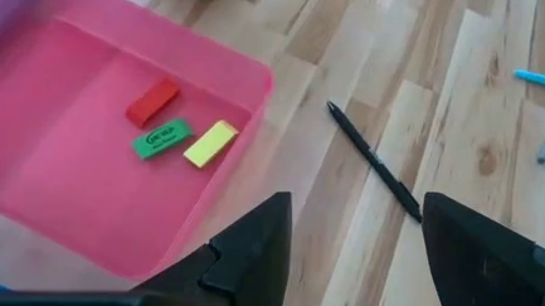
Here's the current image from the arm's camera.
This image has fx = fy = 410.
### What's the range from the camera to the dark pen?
37.6 cm.

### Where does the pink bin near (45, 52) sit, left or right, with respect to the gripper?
Left.

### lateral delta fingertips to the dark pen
Right: 5.2 cm.

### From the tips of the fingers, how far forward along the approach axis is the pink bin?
28.5 cm.

